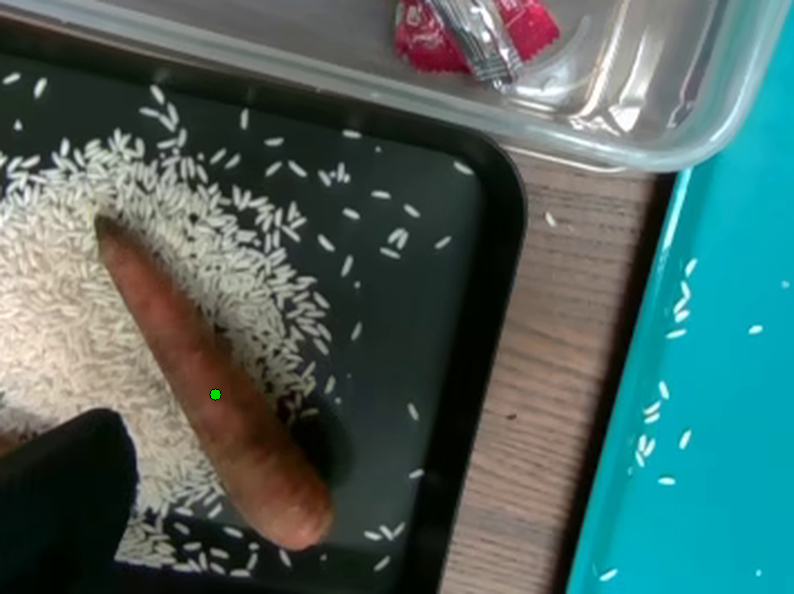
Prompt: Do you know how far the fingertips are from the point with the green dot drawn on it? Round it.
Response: Around 16 cm, I'd say.

